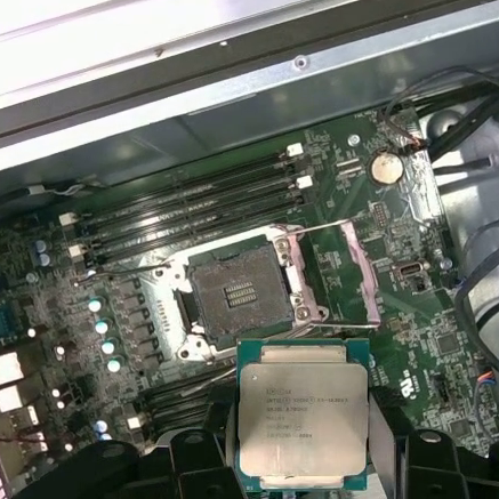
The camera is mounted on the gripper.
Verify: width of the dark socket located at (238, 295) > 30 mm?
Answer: Yes.
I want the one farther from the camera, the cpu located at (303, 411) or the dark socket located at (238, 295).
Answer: dark socket
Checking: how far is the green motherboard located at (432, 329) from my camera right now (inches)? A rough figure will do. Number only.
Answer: 12
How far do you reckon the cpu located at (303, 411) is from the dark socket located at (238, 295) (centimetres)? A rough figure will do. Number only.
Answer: 16
